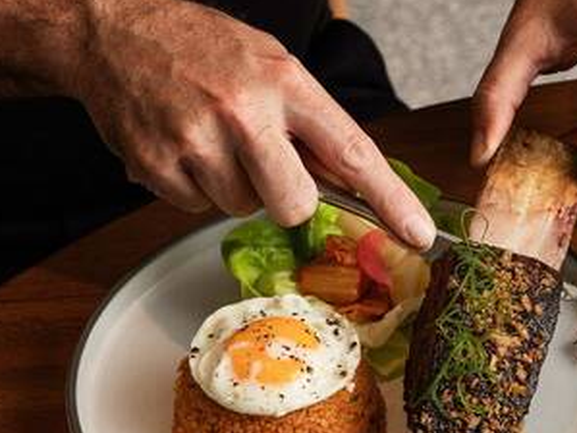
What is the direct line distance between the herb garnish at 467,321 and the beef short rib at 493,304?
0.015 metres
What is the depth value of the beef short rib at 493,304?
1.202 metres
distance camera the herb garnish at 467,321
1.196 metres
